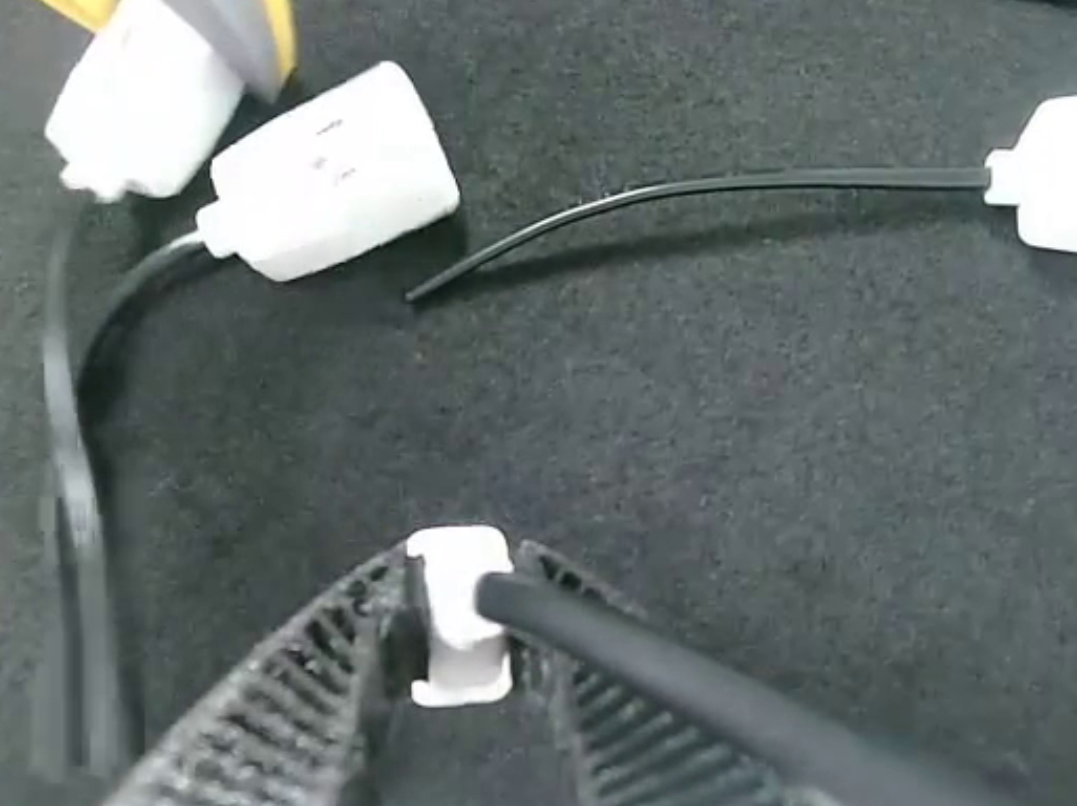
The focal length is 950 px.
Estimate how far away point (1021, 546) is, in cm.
18.1
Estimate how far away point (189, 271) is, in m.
0.221
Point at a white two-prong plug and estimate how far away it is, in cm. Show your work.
Pixel: (454, 622)
Endpoints: (457, 527), (465, 704)
Span in pixels = √((465 - 457)² + (704 - 527)²) = 177 px
Real span ≈ 2.4 cm
Depth = focal length · real span / span in pixels = 950 · 2.4 / 177 = 12.9 cm
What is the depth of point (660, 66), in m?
0.231
